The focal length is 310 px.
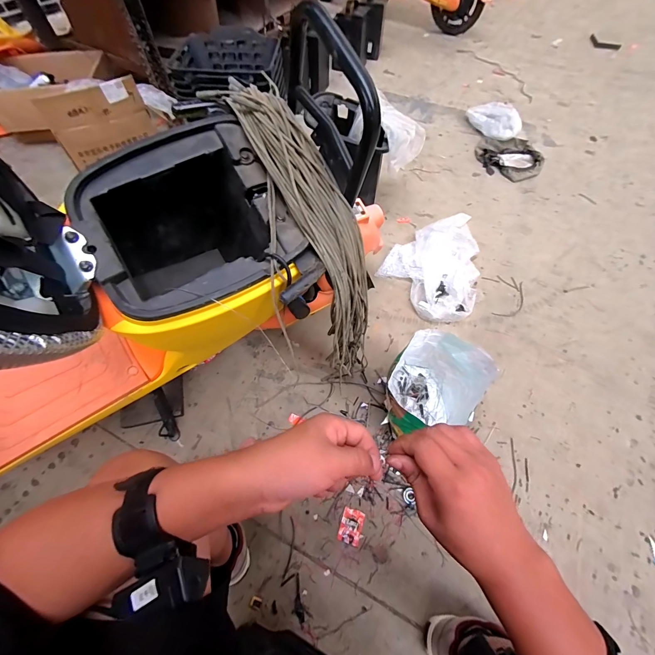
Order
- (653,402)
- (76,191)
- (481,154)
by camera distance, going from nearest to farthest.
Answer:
(76,191) < (653,402) < (481,154)

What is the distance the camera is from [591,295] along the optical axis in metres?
1.105

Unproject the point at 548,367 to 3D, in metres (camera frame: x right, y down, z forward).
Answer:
(0.678, 0.122, 0.963)

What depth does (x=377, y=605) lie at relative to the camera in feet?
2.212

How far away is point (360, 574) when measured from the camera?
70.1 cm

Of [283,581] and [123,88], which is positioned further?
[123,88]

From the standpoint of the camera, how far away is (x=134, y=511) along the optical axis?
0.808ft

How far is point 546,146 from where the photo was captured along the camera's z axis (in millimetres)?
1581

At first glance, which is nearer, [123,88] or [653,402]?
[653,402]

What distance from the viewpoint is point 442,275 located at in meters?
1.083

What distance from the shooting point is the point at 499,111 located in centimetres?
157.8

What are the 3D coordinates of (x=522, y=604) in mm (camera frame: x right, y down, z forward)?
(144, 205, 232)

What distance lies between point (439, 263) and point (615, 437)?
0.697m

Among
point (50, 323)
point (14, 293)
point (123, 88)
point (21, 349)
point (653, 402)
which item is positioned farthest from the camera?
point (123, 88)

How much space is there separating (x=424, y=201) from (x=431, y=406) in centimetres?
87.9

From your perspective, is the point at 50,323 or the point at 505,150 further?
the point at 505,150

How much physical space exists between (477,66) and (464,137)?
0.854m

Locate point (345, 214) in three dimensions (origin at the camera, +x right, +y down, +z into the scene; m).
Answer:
(0.026, -0.161, 0.447)

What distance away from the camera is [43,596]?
23.7 cm

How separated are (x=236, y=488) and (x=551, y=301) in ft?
3.929

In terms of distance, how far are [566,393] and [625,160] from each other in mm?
1337

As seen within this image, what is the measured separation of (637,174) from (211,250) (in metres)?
1.894

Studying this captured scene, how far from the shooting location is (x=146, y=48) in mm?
1302
